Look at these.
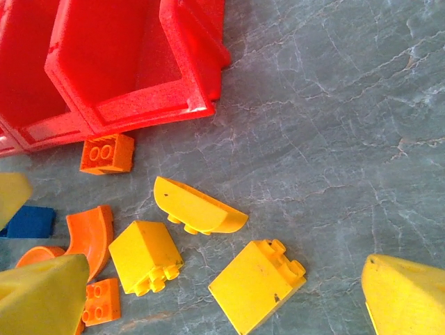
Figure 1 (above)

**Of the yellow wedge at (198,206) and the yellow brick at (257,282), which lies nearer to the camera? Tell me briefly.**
The yellow brick is in front.

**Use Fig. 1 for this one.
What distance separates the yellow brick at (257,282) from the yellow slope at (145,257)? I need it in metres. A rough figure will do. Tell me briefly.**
They're about 0.08 m apart.

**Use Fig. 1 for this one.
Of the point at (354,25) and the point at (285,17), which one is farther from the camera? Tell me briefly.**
The point at (285,17) lies farther out.

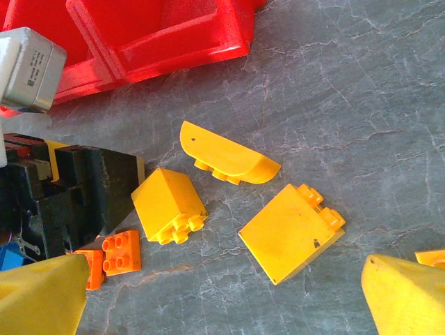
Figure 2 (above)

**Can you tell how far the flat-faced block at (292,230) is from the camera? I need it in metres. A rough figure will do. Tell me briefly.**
Estimated at 0.13 m.

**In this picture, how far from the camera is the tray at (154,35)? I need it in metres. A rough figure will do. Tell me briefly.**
Maybe 0.19 m.

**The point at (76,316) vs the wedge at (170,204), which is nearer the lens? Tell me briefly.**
The point at (76,316) is in front.

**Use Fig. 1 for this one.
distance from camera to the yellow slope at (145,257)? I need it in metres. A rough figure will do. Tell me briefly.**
It's 0.18 m away.

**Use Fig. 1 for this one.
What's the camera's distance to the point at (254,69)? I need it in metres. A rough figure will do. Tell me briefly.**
It's roughly 0.21 m from the lens.

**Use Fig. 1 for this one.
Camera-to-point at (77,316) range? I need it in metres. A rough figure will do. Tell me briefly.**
The point at (77,316) sits about 0.09 m away.

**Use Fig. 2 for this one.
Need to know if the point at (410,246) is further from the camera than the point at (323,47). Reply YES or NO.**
NO

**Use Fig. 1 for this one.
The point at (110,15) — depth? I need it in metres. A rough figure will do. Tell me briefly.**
0.25 m or so.

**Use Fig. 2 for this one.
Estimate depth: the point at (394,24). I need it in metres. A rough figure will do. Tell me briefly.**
Approximately 0.15 m.

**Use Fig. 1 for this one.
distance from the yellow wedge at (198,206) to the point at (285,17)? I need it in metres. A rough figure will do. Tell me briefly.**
Somewhere around 0.16 m.

